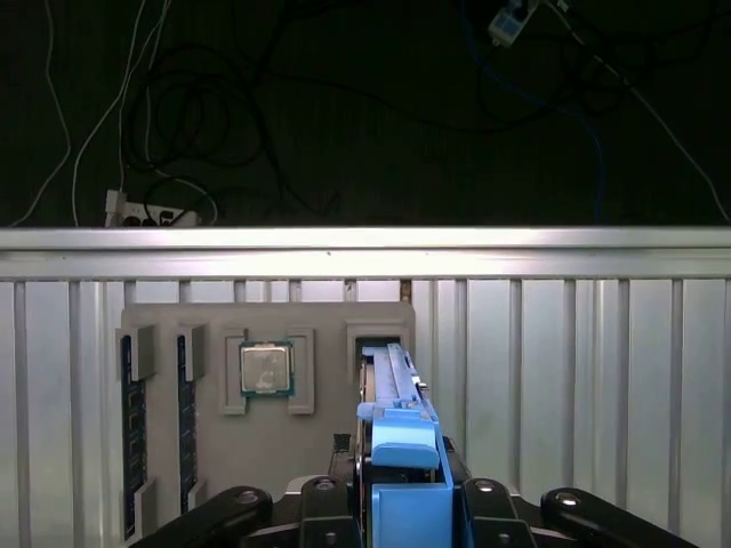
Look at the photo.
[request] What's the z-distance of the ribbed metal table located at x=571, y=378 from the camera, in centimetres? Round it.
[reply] 33cm
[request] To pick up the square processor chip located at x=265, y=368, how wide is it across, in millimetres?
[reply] 35mm
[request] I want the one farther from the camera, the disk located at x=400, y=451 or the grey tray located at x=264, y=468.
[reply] The grey tray
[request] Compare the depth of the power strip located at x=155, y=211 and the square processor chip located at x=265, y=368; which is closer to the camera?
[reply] The square processor chip
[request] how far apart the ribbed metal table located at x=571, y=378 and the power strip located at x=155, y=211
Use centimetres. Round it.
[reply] 108cm
